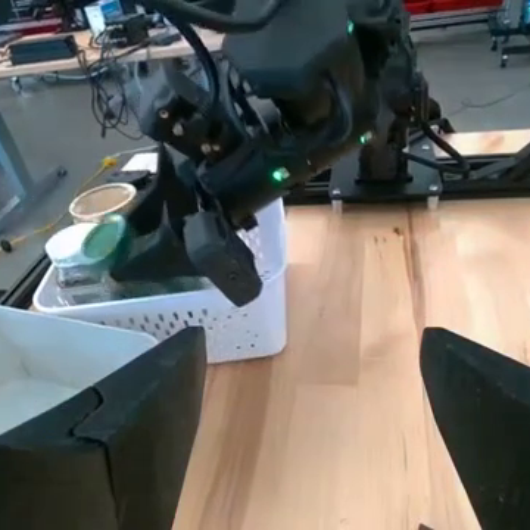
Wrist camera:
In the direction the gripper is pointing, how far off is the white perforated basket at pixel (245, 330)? around 22.9cm
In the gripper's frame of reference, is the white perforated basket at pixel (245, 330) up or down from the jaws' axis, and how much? down 11.2cm
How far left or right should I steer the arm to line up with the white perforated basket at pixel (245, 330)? left 3.2cm
